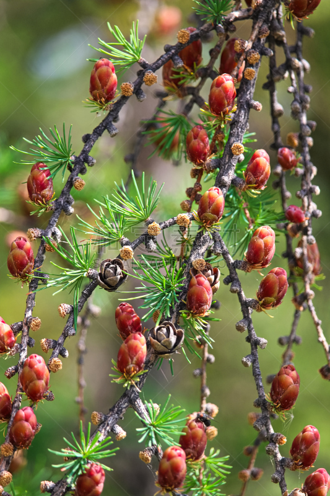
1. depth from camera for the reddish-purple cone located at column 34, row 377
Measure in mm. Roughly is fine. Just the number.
269
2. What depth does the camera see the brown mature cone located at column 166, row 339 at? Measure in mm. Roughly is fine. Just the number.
270
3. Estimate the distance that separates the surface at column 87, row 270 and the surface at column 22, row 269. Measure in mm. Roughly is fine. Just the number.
30
